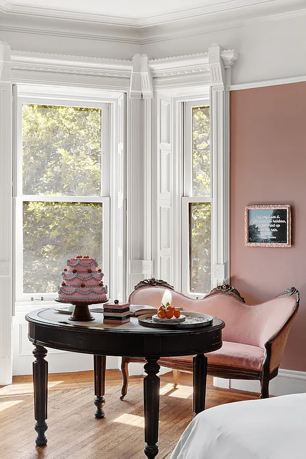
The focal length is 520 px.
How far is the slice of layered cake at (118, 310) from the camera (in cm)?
348.0
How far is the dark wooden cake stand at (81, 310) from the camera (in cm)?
351.8
